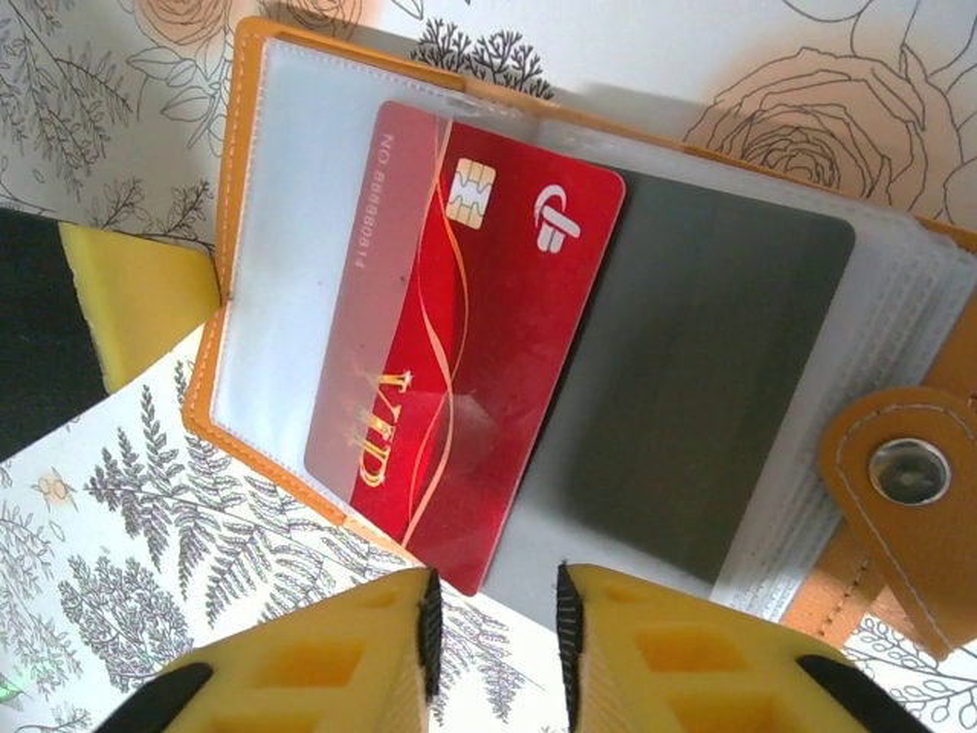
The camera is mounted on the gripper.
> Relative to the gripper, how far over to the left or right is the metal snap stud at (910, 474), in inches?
Right 2.1 in.
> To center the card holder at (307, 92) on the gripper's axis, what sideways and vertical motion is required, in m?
Left 0.039 m; up 0.071 m.
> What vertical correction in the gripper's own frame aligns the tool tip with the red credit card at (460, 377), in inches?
Up 0.9 in.
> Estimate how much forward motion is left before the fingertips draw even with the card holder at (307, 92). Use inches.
Roughly 2.5 in.
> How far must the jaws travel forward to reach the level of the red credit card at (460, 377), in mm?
Roughly 31 mm.
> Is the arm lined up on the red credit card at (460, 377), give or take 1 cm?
No.
